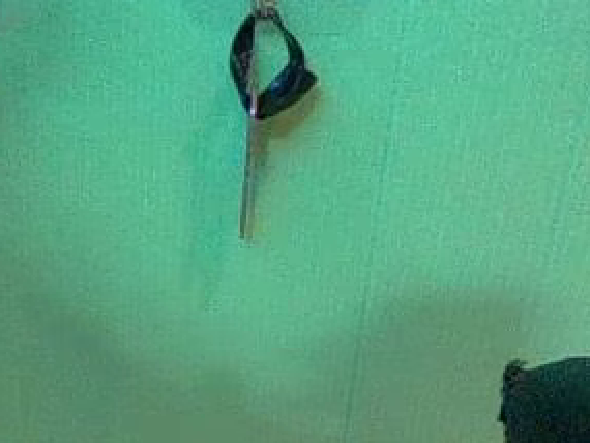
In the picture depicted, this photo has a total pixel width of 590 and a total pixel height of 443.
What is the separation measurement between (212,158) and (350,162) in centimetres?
4.1

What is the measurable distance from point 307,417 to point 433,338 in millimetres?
49

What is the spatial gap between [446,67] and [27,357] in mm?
168

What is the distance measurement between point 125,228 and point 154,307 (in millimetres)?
28

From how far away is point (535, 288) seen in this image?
25.2cm

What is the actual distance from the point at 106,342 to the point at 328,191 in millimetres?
92

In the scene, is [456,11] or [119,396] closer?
[456,11]

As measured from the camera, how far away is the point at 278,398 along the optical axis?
0.274 metres

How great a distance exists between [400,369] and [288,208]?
61mm

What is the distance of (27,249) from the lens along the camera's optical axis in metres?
0.275

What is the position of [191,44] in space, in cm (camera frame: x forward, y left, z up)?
(24.8, 3.1, 5.1)

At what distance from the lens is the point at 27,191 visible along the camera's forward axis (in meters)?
0.269

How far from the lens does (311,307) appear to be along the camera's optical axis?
263mm

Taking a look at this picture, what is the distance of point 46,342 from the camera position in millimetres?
284

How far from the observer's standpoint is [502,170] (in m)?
0.245

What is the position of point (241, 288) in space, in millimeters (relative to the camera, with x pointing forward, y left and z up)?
(266, 17, -21)

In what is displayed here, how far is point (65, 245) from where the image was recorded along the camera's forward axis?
0.272 m

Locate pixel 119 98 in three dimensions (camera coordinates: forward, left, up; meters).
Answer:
(0.256, 0.054, 0.037)

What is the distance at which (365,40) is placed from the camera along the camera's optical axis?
0.240m
